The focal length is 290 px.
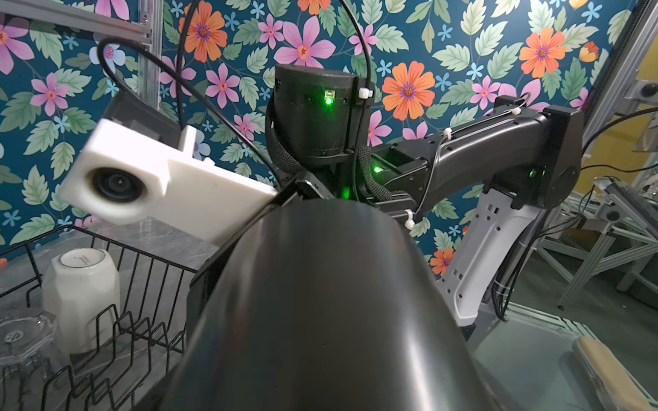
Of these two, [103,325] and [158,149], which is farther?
[103,325]

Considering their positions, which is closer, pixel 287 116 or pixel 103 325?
pixel 287 116

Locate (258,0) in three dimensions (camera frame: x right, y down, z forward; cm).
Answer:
(-15.7, -42.8, 63.7)

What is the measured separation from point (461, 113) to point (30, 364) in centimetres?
79.2

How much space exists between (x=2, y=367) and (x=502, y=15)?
2.957 ft

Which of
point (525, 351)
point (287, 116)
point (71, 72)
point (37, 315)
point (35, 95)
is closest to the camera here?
point (287, 116)

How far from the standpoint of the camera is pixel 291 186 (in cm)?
16.1

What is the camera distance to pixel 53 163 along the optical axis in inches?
22.21

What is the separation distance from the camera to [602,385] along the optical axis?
0.58 m

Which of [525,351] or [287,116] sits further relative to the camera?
[525,351]

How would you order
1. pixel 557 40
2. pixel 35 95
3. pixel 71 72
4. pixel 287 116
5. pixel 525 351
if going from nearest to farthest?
pixel 287 116, pixel 35 95, pixel 71 72, pixel 557 40, pixel 525 351

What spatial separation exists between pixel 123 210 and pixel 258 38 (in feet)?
2.12

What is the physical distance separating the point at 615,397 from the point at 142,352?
853 millimetres

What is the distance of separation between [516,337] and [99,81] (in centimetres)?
109.4

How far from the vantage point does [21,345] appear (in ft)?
0.94

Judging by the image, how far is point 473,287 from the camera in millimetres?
416

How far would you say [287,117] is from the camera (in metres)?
0.20

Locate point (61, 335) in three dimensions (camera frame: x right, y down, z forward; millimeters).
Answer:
(-316, 144, 339)

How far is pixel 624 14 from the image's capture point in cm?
56.0

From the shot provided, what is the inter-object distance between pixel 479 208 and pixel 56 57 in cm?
75.8

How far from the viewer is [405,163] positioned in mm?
254

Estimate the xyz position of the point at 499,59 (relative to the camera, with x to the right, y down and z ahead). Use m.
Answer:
(0.370, -0.297, 0.614)

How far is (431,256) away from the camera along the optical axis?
0.79 m
